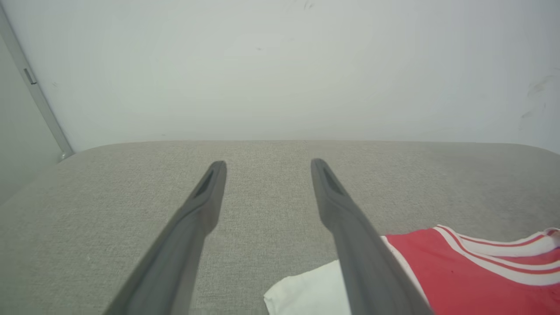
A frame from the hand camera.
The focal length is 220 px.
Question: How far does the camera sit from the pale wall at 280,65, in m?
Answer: 0.518 m

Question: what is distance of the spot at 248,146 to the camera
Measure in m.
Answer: 0.416 m

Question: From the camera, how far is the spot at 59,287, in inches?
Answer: 7.1 in

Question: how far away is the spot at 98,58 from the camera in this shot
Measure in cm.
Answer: 48.3 cm

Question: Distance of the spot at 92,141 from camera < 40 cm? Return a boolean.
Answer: false

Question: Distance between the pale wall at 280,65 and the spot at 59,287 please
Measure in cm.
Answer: 51.4 cm

